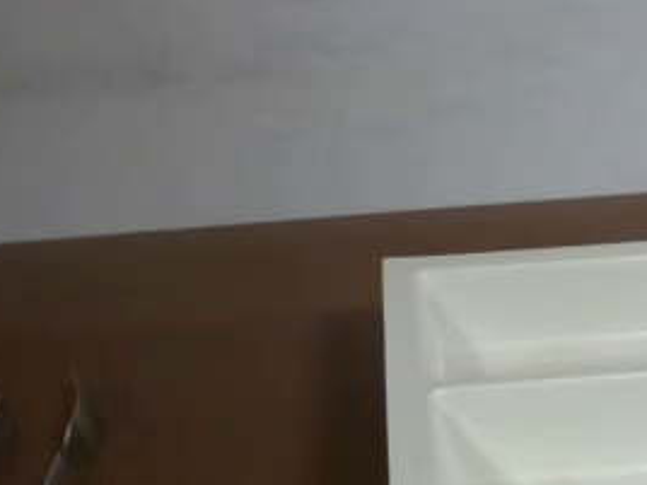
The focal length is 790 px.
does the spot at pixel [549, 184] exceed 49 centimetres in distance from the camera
Yes.
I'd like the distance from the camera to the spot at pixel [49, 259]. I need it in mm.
622 millimetres.
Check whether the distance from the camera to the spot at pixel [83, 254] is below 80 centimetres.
Yes.
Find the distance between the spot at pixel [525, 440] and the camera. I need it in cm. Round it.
33 centimetres.
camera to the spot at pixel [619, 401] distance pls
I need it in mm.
326 millimetres.
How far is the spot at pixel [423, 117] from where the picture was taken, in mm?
605 millimetres.
